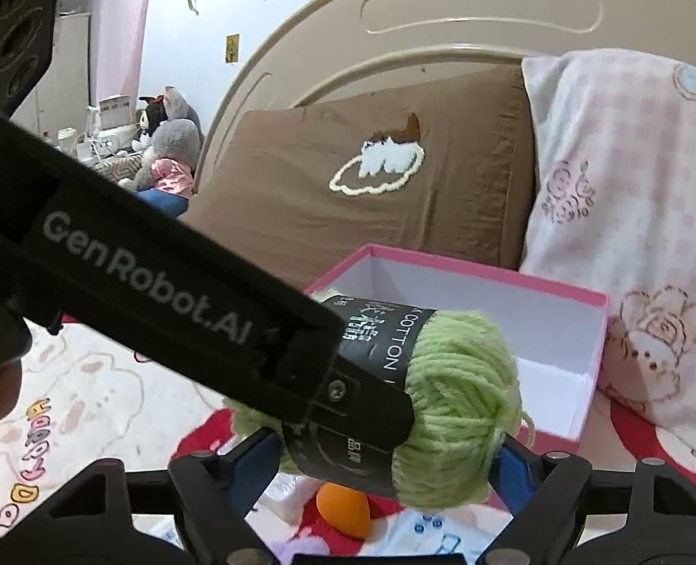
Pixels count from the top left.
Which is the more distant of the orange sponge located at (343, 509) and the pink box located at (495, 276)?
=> pink box
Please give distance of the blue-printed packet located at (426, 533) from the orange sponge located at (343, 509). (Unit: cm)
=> 6.3
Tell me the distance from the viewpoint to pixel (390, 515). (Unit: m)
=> 0.290
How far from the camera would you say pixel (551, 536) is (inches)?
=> 2.3
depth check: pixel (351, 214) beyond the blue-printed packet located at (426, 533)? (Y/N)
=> Y
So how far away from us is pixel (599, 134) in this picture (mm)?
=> 384
